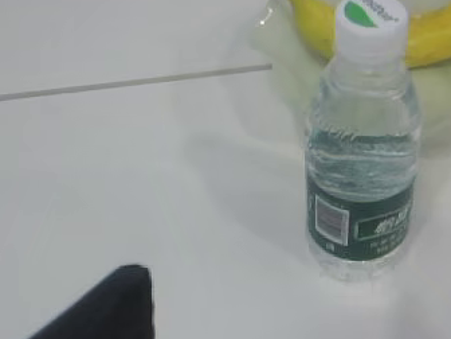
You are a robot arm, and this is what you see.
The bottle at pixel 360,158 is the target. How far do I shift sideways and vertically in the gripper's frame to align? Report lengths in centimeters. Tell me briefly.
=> You'd move 1.6cm right and 5.0cm down.
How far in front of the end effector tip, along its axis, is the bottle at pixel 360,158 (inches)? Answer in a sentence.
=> In the gripper's forward direction, the gap from the tips to the bottle at pixel 360,158 measures 7.4in.
